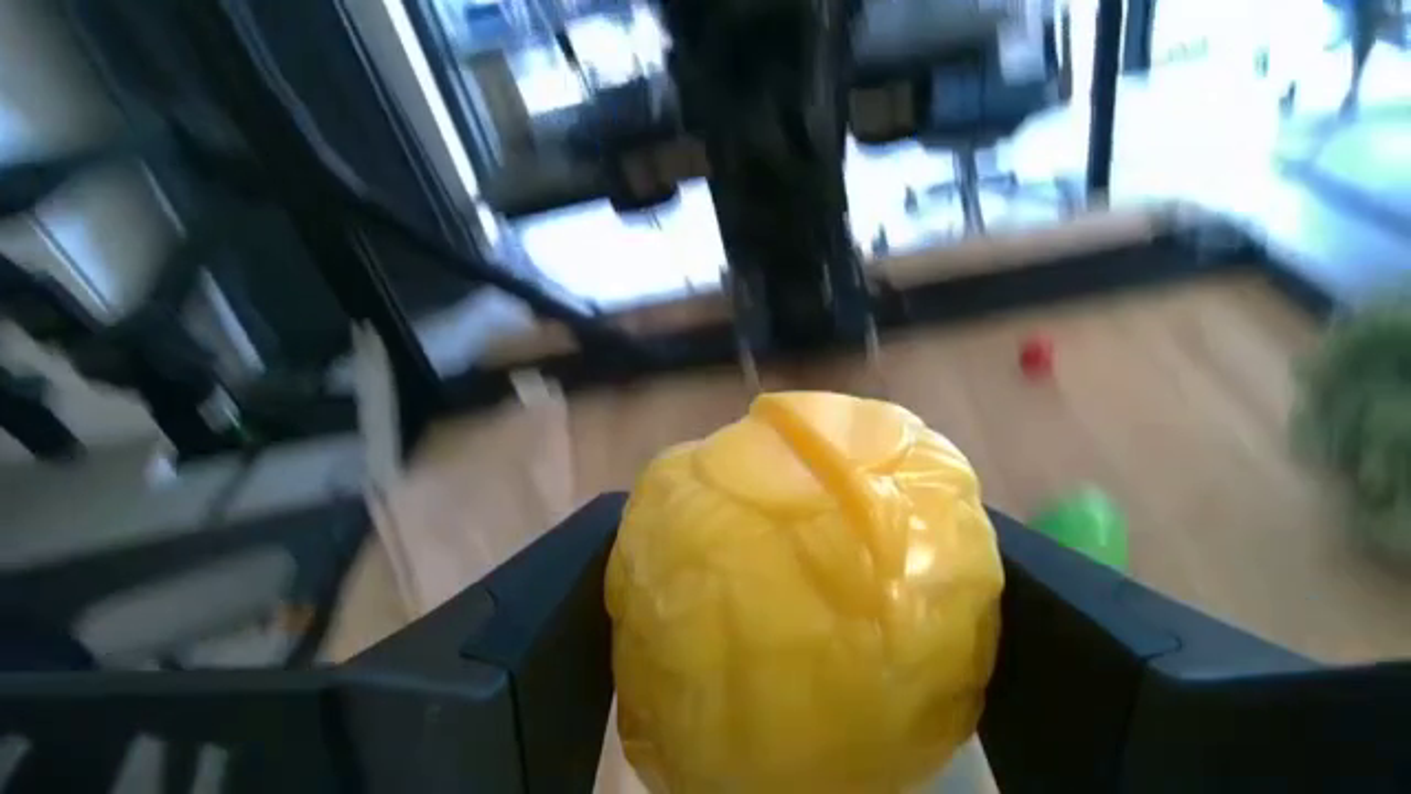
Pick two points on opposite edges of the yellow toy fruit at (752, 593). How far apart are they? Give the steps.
Real span ≈ 4.5 cm
Edges: (607, 593), (999, 593)
Span in the image = 999 - 607 = 392 px
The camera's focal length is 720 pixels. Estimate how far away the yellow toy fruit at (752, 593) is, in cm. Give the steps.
Distance = focal length * real span / span in the image = 720 * 4.5 / 392 = 8.3 cm
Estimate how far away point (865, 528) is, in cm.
7.7
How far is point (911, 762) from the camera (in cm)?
7.9
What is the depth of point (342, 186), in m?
0.538
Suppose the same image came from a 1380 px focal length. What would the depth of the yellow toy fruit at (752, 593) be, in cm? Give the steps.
Distance = focal length * real span / span in the image = 1380 * 4.5 / 392 = 15.8 cm
